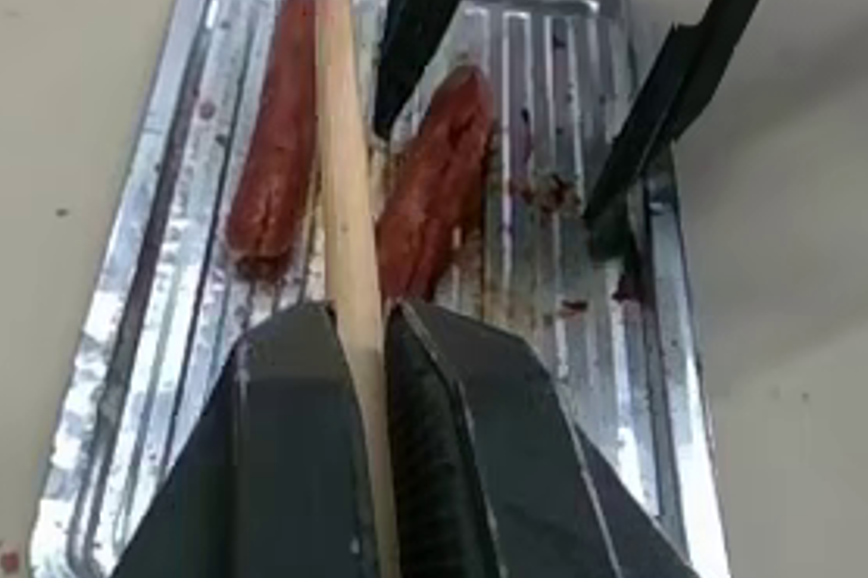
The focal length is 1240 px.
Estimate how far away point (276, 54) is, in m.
0.344
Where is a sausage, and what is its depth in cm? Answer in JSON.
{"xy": [438, 189], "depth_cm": 29.8}
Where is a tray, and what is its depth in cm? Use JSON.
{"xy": [547, 32], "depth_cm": 34.8}
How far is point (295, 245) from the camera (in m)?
0.300
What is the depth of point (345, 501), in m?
0.070
